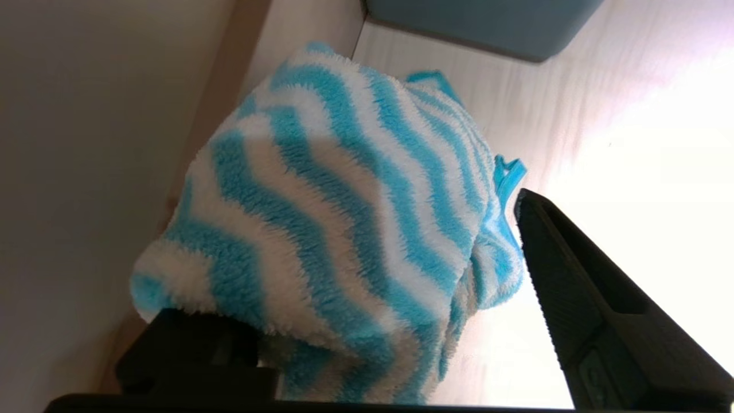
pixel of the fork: not in this picture
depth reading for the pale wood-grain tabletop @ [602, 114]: 298 mm
